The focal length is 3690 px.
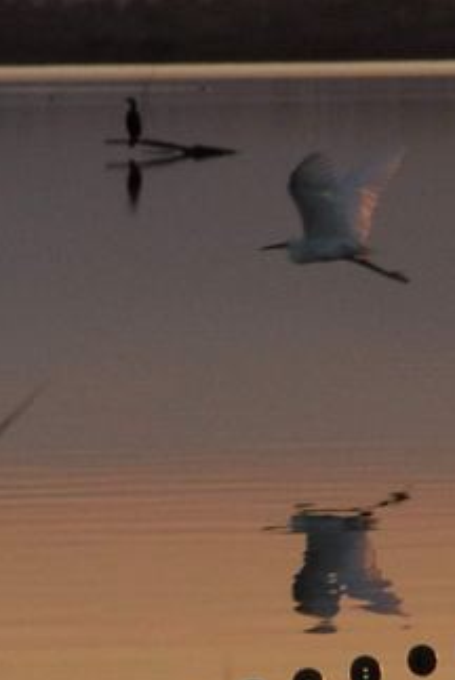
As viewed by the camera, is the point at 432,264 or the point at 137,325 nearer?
the point at 137,325

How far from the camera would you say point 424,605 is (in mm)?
23634

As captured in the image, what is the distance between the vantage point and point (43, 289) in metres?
61.1

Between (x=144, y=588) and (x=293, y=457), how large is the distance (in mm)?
9656

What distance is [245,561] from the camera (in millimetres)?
25872

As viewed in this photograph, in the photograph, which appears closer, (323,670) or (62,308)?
(323,670)

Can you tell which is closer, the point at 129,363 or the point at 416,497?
the point at 416,497

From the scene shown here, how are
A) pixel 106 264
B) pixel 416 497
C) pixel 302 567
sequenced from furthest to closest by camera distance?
pixel 106 264 → pixel 416 497 → pixel 302 567

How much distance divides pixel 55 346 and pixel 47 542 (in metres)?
22.4

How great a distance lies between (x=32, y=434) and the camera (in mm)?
35025

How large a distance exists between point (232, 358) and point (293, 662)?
77.8 ft

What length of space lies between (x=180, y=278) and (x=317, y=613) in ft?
129

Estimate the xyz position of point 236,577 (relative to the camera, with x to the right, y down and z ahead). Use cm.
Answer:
(6, 160, 2492)

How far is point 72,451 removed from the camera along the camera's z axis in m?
33.5

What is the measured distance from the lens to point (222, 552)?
26.4 m

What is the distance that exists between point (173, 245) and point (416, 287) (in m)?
15.1

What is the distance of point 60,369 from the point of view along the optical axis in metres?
44.7

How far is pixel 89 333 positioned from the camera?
51.0 meters

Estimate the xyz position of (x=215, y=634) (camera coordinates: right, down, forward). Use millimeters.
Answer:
(-70, 1796, 22520)

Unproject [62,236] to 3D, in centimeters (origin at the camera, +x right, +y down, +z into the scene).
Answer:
(-344, -215, 7694)

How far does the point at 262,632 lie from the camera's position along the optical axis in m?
22.5

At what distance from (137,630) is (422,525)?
6270 millimetres

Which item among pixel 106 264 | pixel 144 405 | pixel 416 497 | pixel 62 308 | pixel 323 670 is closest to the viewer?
pixel 323 670
